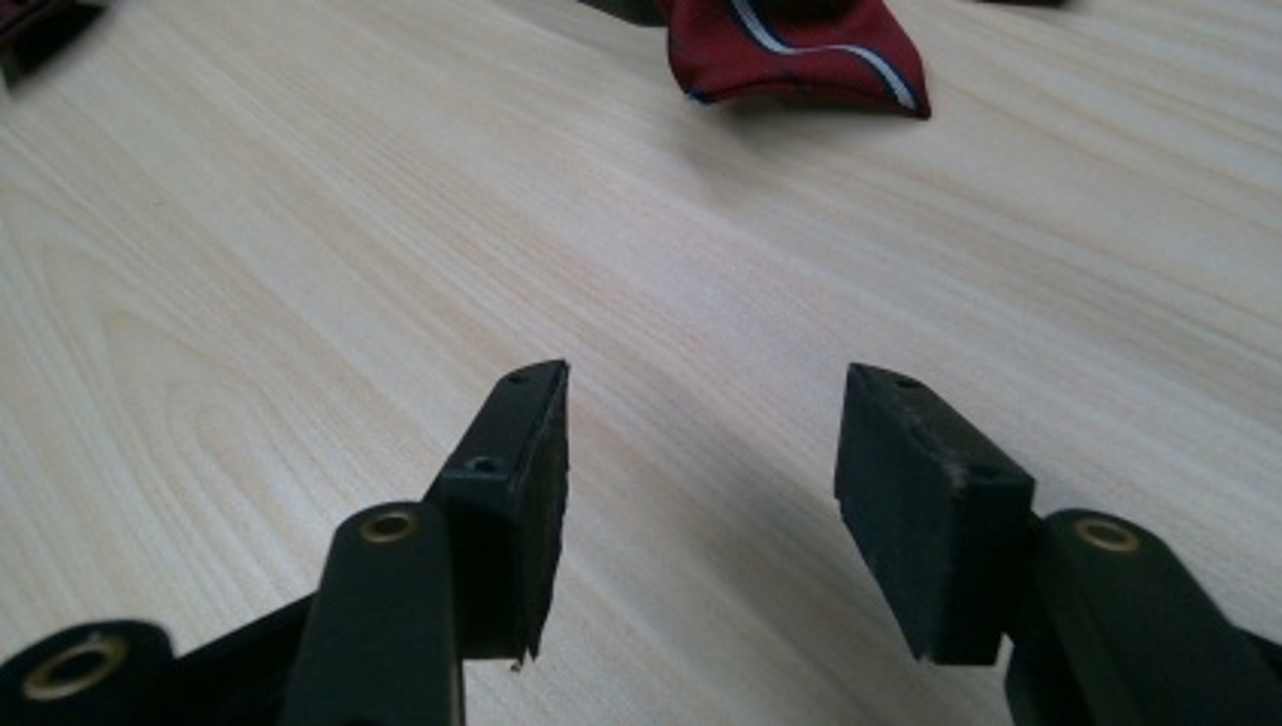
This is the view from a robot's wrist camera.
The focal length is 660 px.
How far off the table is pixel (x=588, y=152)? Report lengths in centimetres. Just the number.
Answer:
0.0
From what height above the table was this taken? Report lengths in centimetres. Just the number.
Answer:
13.7
